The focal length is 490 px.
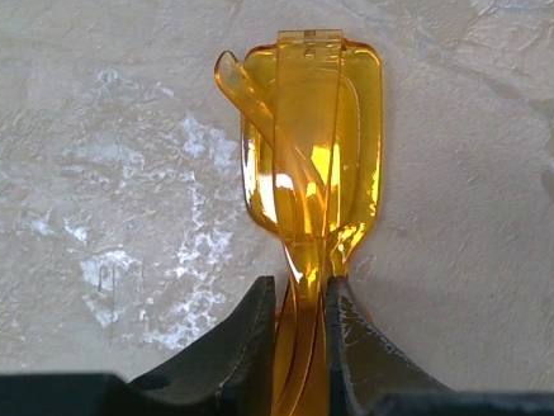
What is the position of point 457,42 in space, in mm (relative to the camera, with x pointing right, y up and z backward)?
(61, 56, -160)

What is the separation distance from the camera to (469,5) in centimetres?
16.1

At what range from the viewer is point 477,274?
15.4cm

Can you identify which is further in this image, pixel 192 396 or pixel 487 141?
pixel 487 141

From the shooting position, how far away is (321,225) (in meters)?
0.15

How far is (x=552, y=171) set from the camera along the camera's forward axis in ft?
0.51

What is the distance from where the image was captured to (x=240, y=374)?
79 mm

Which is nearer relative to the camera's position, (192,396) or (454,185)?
(192,396)

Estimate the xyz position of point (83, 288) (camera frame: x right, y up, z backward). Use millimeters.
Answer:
(-62, -26, -167)

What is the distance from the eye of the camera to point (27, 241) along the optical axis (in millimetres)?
170

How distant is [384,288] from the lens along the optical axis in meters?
0.16

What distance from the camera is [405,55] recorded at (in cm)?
16.2

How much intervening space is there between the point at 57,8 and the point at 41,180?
5.9 cm

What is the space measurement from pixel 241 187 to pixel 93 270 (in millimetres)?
55

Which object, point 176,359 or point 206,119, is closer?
point 176,359

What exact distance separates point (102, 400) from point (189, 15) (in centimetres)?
15.7

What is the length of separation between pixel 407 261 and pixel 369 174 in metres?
0.03

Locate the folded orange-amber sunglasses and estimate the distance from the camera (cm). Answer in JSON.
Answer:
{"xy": [307, 142], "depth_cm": 15.2}
